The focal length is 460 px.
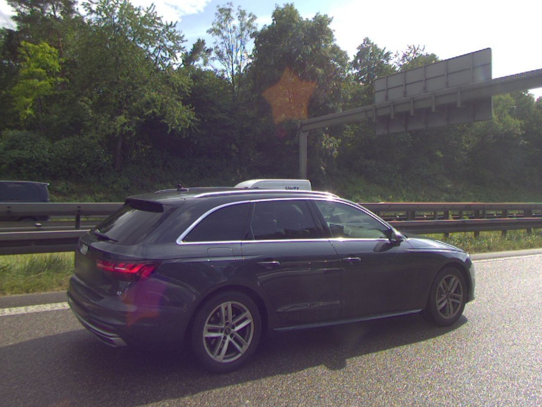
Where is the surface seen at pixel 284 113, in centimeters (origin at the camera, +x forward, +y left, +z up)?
(4289, -118, 804)

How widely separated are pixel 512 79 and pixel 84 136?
87.1 ft

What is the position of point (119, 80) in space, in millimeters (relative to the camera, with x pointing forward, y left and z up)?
(31448, 10624, 8272)

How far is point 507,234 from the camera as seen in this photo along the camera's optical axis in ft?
44.1

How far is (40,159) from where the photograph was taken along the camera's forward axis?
2992cm

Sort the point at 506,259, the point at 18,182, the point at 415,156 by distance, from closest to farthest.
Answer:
the point at 506,259 < the point at 18,182 < the point at 415,156

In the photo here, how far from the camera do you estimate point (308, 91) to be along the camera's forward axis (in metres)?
40.3

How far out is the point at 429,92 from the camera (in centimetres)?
2545

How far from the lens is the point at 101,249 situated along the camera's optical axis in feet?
10.7

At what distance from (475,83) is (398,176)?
93.2 ft

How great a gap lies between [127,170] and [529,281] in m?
30.2

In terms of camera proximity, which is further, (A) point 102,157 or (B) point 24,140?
(A) point 102,157

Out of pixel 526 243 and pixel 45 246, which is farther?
pixel 526 243

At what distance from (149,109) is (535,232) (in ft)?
79.4

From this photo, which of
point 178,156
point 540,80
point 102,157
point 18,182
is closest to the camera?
point 540,80

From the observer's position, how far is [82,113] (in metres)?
34.9

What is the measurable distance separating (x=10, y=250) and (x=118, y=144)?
107 feet

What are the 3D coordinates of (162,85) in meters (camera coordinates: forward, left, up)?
(34.78, 8.37, 8.71)

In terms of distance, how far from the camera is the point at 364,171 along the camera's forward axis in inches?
1966

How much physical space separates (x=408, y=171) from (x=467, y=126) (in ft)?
40.7

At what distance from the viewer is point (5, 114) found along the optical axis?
38160 mm

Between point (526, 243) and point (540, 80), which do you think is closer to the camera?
point (526, 243)

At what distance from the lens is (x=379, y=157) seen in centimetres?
5175
